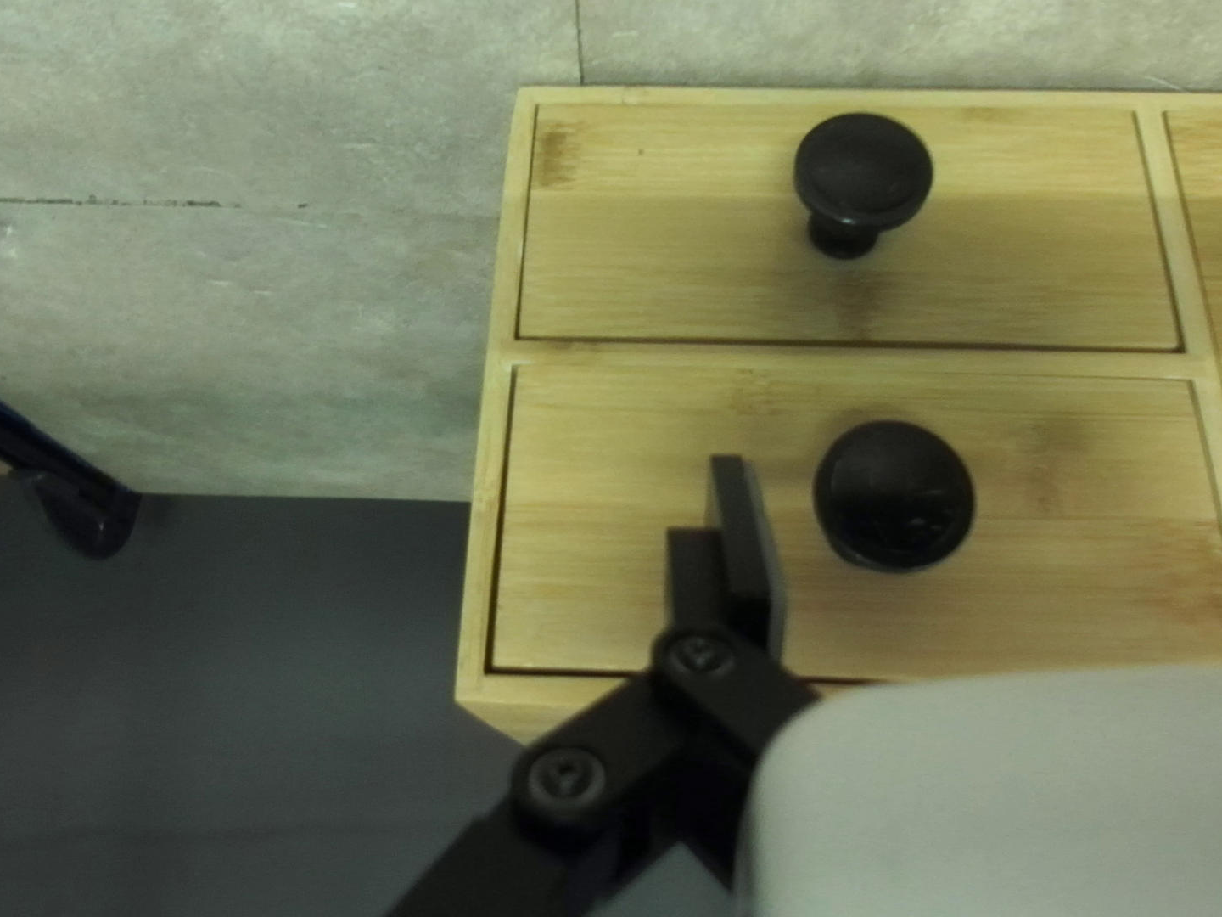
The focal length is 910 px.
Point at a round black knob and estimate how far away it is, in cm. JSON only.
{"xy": [862, 166], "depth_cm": 19.9}
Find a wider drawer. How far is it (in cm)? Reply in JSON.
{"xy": [669, 255], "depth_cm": 22.0}
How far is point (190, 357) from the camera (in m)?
0.411
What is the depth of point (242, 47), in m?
0.239
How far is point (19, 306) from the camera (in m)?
0.370
